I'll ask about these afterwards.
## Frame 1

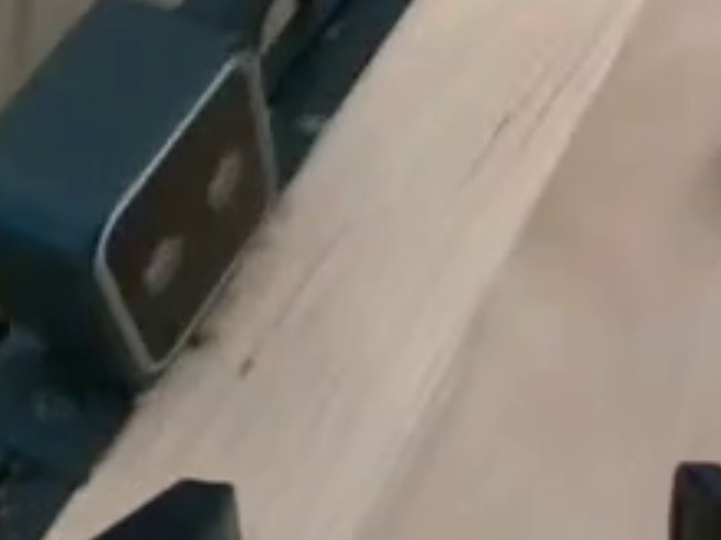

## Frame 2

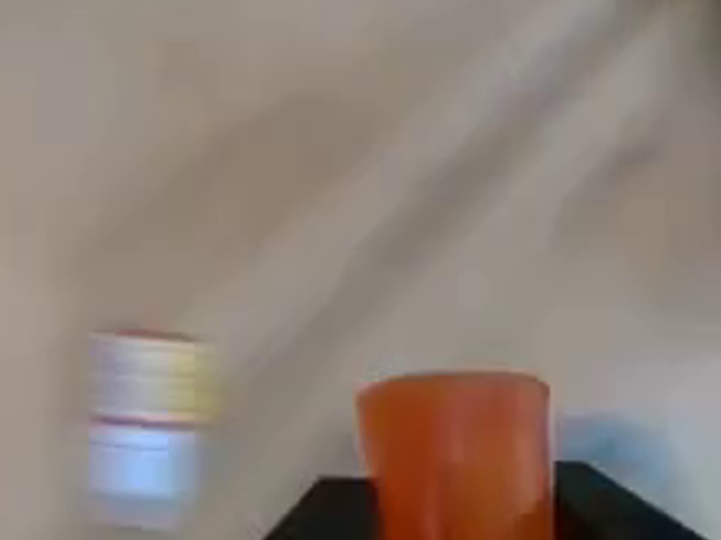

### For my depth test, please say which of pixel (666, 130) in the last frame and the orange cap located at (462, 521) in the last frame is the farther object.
pixel (666, 130) in the last frame

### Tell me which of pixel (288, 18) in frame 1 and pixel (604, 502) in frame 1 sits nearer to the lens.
pixel (604, 502) in frame 1

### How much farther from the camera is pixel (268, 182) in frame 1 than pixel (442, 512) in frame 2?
3.8 in

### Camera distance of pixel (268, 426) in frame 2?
12.1 in

